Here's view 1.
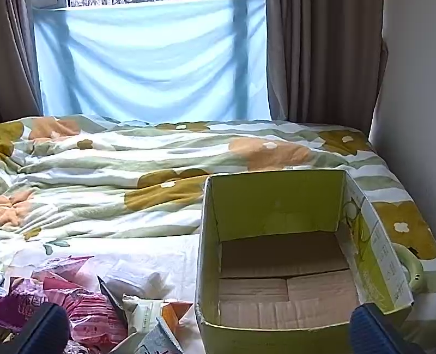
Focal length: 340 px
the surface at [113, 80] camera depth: 156.8 centimeters.
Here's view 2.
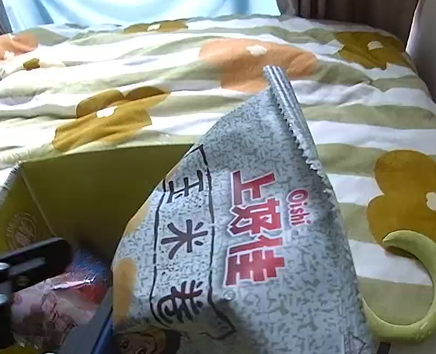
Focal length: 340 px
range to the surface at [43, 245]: 12.2 centimeters.
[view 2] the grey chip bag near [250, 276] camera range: 7.1 centimeters.
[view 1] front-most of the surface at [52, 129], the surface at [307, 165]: The surface at [307, 165].
